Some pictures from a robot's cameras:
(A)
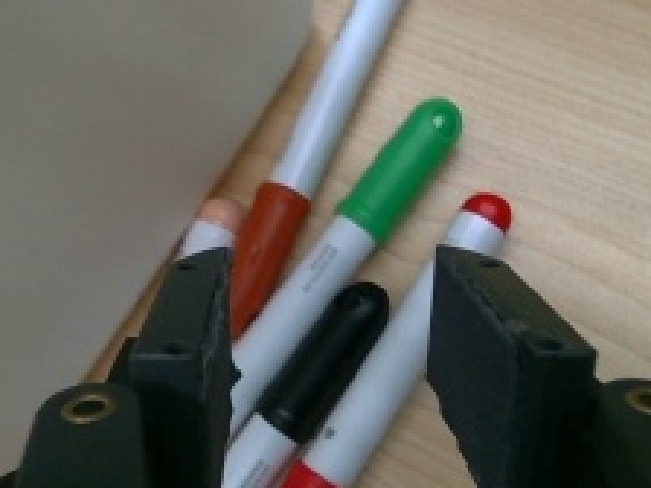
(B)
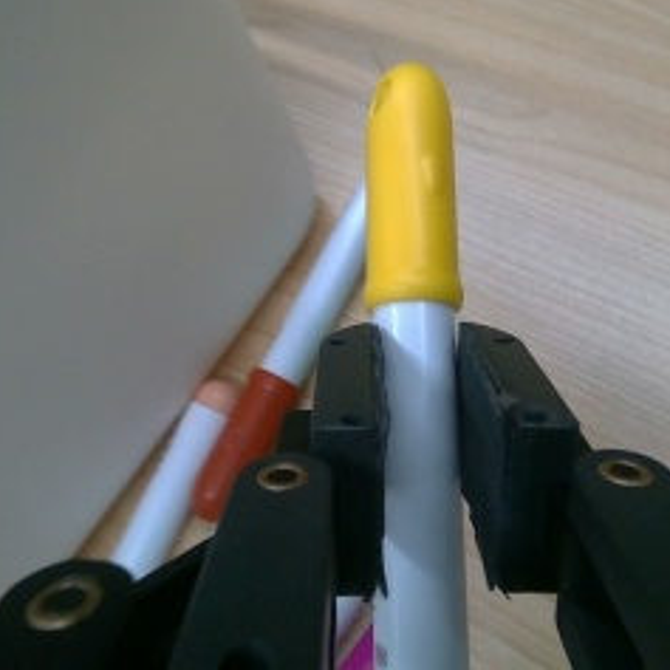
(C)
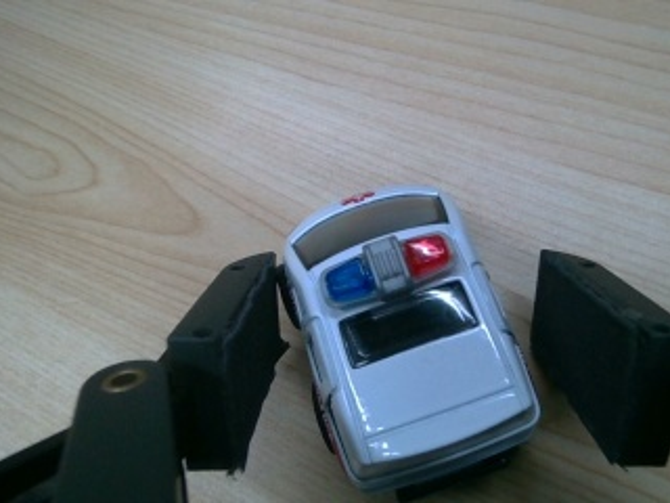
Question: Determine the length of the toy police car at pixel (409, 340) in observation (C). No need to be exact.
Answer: About 5 cm

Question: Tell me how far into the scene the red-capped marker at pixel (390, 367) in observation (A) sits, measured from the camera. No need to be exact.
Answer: About 17 cm

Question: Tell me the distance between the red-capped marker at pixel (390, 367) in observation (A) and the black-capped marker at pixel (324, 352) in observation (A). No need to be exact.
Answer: About 2 cm

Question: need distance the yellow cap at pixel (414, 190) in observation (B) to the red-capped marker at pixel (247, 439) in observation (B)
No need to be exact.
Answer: About 11 cm

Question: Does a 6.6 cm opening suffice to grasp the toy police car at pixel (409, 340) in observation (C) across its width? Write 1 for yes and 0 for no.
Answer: 1

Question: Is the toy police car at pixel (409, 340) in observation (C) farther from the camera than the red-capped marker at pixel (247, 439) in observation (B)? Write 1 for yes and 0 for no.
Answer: 0

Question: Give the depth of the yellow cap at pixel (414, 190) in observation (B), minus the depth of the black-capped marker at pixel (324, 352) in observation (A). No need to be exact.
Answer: -7 cm

